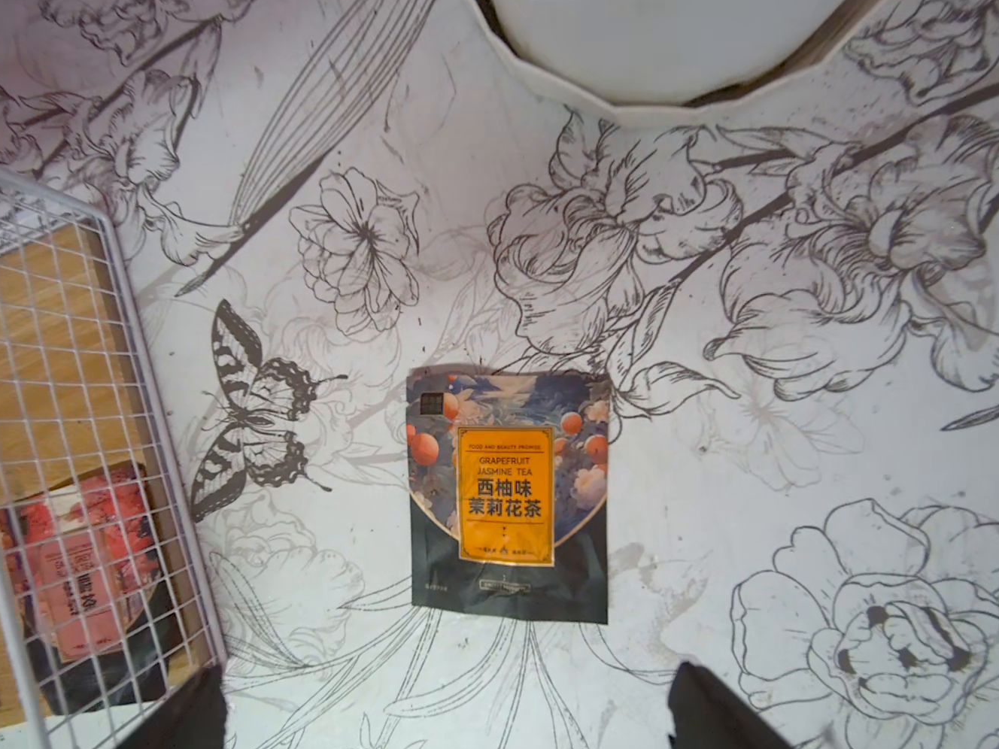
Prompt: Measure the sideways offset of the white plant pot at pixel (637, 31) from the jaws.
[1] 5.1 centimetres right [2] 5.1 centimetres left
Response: 1

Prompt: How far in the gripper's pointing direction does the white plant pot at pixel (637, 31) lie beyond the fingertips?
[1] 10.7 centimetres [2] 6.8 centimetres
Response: 1

